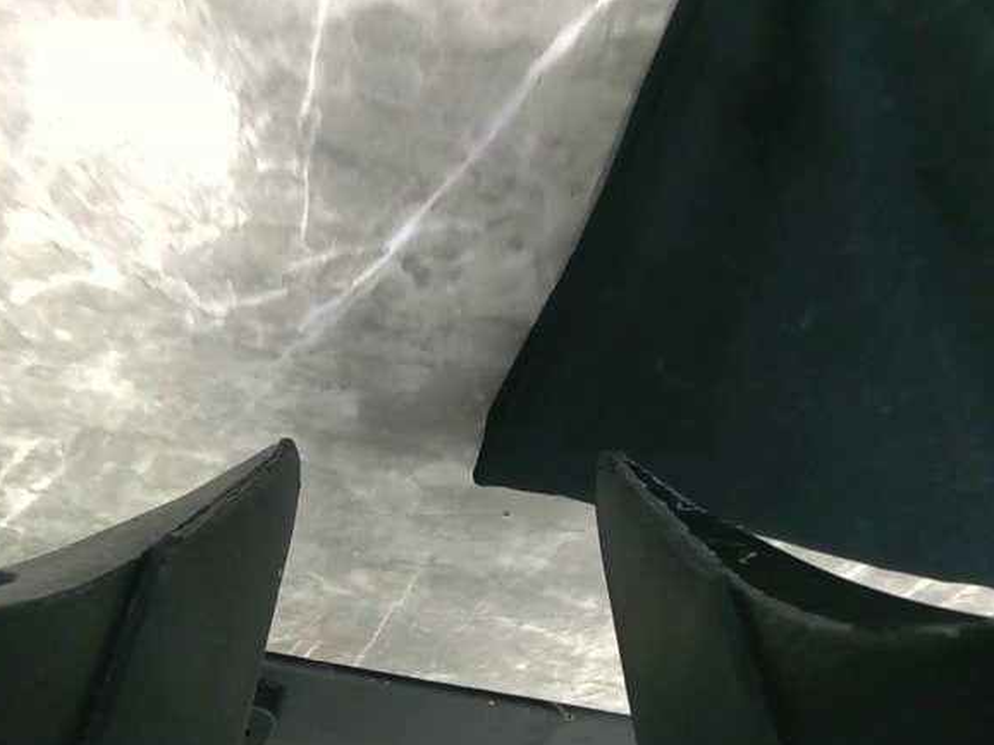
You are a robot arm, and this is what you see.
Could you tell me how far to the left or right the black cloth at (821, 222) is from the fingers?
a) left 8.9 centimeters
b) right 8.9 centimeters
b
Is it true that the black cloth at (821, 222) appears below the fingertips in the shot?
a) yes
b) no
b
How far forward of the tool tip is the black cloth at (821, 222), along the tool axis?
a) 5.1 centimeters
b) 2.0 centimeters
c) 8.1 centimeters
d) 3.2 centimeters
a
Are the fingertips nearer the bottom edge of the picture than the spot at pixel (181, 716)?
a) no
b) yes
a
